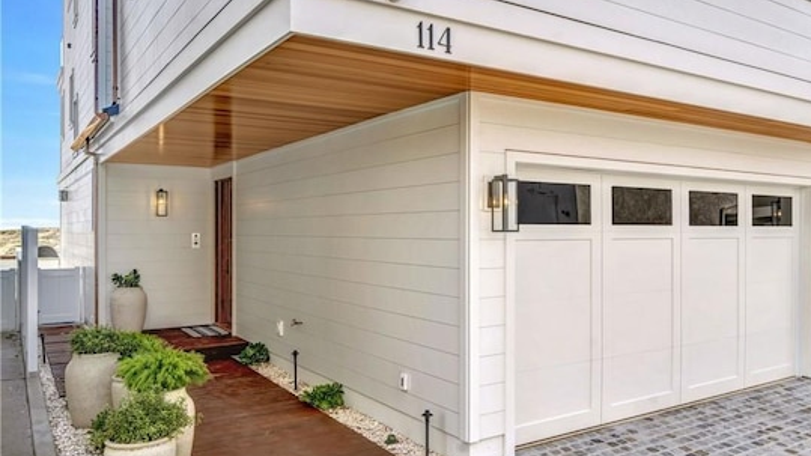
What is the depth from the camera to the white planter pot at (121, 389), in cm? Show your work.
Edges: (115, 375), (116, 407)
Real size across the line of sight: about 24.1 cm
Apparent size = sqrt((116 - 115)^2 + (407 - 375)^2) = 32 px
Focal length: about 590 px
Distance from the camera = focal length * real size / apparent size = 590 * 24.1 / 32 = 444.3 cm
